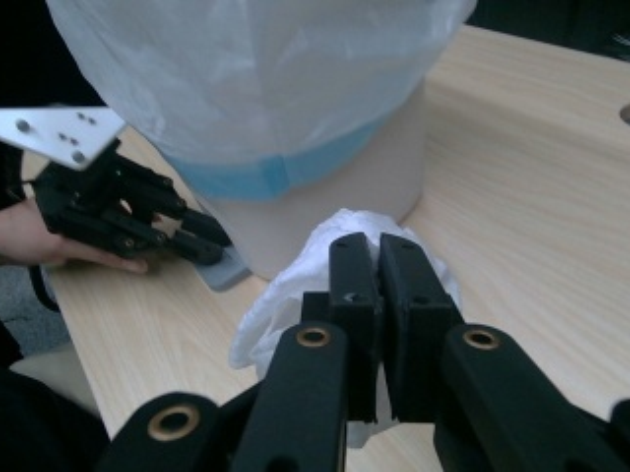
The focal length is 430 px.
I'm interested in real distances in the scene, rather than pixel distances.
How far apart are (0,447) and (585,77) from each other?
0.635m

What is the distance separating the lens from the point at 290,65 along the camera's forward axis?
196 mm

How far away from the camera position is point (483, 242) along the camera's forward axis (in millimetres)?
325

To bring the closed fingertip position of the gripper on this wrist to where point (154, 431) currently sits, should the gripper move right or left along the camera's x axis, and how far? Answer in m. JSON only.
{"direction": "left", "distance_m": 0.033}

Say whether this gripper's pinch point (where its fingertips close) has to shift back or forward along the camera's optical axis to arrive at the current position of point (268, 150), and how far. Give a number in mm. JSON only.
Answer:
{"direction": "forward", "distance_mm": 111}

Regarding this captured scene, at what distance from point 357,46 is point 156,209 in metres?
0.215

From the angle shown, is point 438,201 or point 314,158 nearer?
point 314,158

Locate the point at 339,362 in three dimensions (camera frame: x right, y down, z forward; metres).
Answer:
(0.004, 0.019, 0.065)

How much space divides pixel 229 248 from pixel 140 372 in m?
0.115

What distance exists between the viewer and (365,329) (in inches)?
3.06

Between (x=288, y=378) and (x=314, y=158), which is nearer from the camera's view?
(x=288, y=378)

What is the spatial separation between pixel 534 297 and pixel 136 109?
10.81 inches

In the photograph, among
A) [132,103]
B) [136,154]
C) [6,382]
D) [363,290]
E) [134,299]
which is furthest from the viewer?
[136,154]

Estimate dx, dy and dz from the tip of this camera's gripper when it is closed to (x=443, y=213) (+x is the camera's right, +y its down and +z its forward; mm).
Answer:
(96, -28, 243)

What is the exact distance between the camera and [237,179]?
23.9cm

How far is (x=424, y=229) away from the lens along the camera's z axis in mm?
347

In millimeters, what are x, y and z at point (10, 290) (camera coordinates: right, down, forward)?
(-967, 172, 1377)

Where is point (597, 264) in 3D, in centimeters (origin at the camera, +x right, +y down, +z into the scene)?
(19.8, 2.0, 29.2)

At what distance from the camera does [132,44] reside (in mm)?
193

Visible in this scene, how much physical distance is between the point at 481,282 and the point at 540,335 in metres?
0.053

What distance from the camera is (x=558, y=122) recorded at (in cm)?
40.3

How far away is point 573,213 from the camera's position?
327mm

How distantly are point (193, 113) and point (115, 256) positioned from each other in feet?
0.596

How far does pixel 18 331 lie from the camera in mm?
1257

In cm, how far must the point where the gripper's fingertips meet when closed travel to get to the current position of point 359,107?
13.8

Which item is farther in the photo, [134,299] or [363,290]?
[134,299]

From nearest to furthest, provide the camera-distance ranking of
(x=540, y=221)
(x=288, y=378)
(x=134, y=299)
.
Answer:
(x=288, y=378) < (x=540, y=221) < (x=134, y=299)
